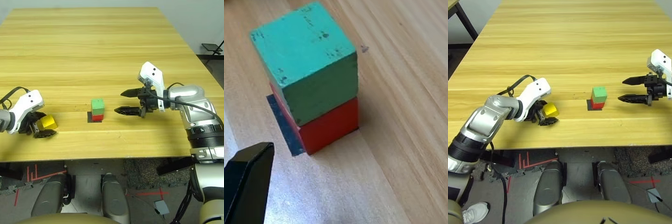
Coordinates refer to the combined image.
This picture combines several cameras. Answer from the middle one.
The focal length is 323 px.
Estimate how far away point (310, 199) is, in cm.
19.9
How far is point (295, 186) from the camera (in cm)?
20.4
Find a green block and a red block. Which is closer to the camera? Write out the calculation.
Green block: pixel (313, 57), depth: about 15.0 cm
Red block: pixel (331, 124), depth: about 19.5 cm
Depths: 15.0 < 19.5
Closer to the camera: green block
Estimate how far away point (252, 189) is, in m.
0.097
